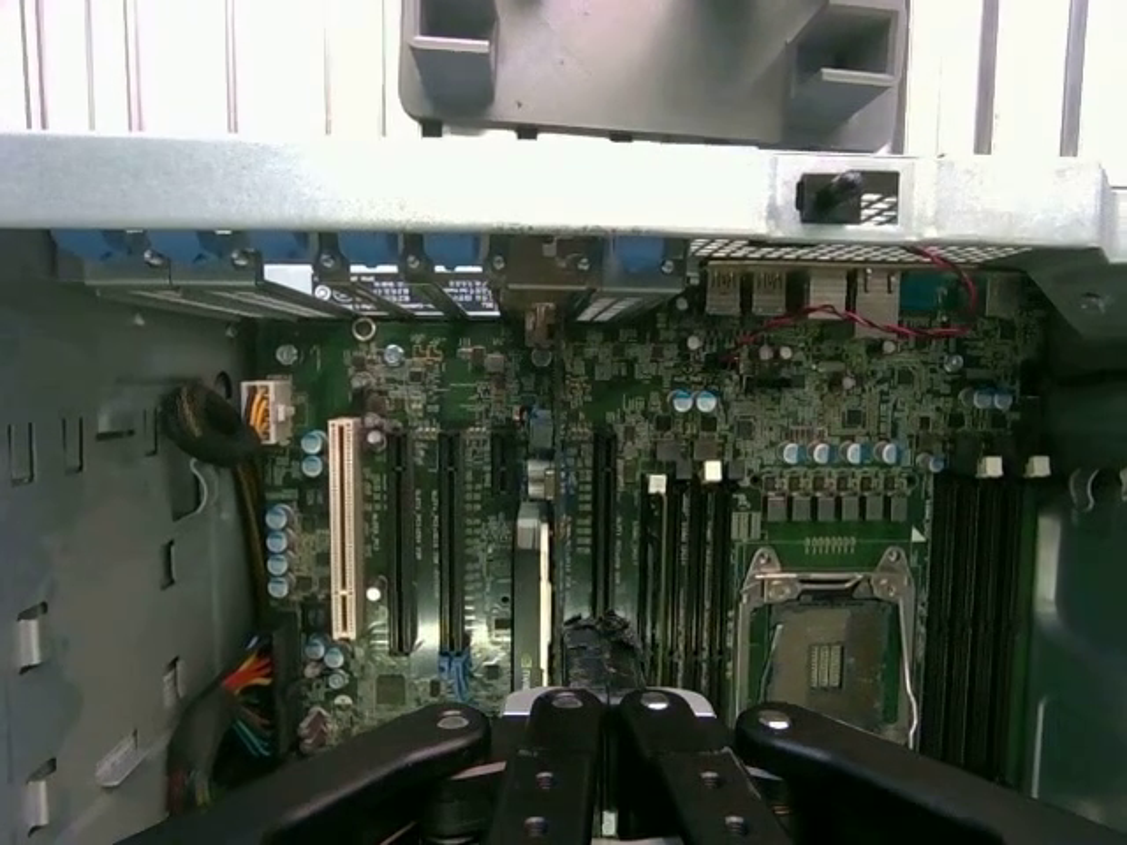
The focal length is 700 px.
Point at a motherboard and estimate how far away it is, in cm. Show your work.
Location: (678, 493)
Edge pixels: (267, 513), (932, 502)
Span in the image = √((932 − 267)² + (513 − 502)²) = 665 px
Physical span ≈ 27.1 cm
Distance from the camera = focal length × physical span / span in the image = 700 × 27.1 / 665 = 28.5 cm
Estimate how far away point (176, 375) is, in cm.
22.1
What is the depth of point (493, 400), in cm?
27.7
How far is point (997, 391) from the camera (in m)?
0.283
